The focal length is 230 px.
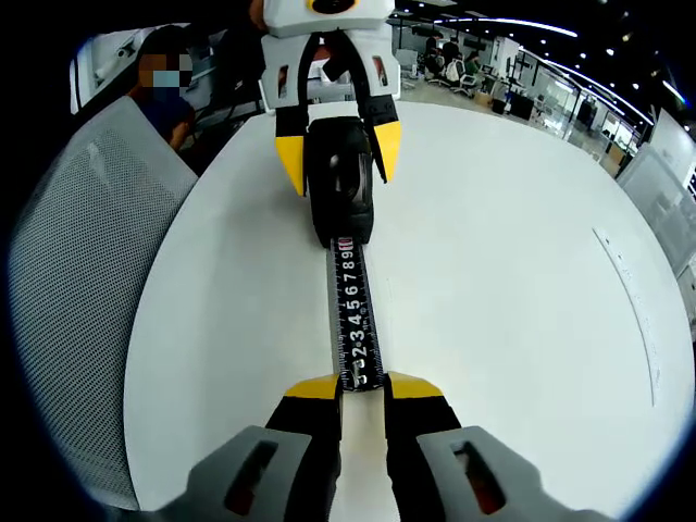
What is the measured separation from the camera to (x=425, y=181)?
236 millimetres

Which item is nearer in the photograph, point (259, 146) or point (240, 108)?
point (259, 146)

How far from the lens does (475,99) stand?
9.072 feet

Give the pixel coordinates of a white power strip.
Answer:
(632,299)

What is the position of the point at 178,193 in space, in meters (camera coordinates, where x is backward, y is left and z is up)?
(-0.246, 0.255, 0.107)

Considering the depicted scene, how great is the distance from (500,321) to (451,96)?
439.0 centimetres

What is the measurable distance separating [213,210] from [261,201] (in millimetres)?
61

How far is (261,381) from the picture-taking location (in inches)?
4.82

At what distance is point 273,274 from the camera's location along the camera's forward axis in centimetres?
16.8

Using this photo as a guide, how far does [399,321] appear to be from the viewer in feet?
0.478

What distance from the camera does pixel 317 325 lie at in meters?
0.145

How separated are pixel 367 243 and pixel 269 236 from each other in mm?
86

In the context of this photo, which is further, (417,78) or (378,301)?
(417,78)

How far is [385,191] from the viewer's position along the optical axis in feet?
0.732

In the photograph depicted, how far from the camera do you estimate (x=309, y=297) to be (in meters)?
0.156

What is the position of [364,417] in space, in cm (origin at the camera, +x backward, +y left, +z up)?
(-11.1, -0.5, -8.5)

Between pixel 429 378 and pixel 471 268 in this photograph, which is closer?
pixel 429 378

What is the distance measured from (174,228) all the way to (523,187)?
0.451 meters
